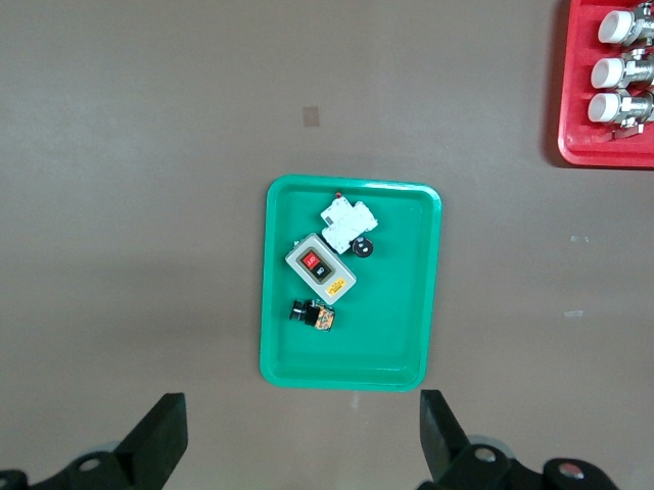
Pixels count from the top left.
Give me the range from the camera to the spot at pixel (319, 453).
673 millimetres
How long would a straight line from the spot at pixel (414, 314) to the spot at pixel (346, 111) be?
334 millimetres
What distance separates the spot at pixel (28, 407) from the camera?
634 millimetres
